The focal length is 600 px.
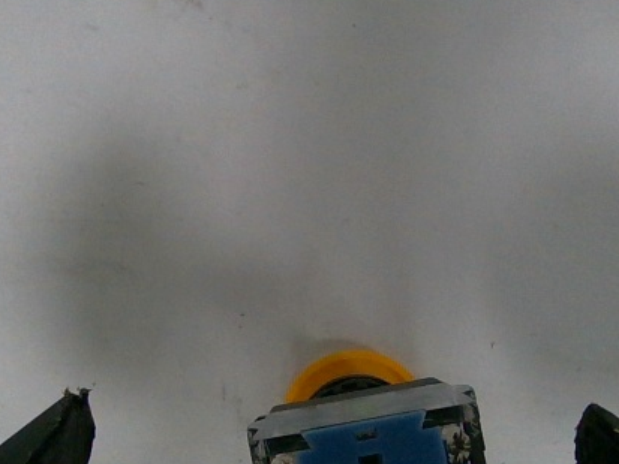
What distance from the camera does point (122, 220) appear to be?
16.0cm

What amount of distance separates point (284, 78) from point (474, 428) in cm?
11.1

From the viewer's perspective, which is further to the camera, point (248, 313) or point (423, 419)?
point (248, 313)

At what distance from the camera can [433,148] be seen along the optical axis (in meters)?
0.162

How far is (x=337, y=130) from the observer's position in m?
0.163

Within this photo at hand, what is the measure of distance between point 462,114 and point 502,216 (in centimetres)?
2.9

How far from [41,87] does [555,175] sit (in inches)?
5.59

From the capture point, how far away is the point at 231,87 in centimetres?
16.5

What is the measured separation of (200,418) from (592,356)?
0.102 m

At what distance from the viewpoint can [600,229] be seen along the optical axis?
15.9 cm

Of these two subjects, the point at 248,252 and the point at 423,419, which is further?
the point at 248,252

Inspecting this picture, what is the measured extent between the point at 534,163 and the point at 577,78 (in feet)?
0.085

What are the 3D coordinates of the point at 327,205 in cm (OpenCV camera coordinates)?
(0.5, -0.7, 16.0)

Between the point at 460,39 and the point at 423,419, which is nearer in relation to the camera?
the point at 423,419

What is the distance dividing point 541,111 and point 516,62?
0.015m

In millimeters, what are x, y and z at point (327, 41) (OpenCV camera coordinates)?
(5, -52, 167)

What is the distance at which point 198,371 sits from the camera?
0.154 m

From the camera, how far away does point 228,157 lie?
0.163 meters

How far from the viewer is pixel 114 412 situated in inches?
6.02

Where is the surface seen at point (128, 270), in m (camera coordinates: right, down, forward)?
(-0.049, 0.010, 0.158)

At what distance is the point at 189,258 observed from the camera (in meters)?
0.159
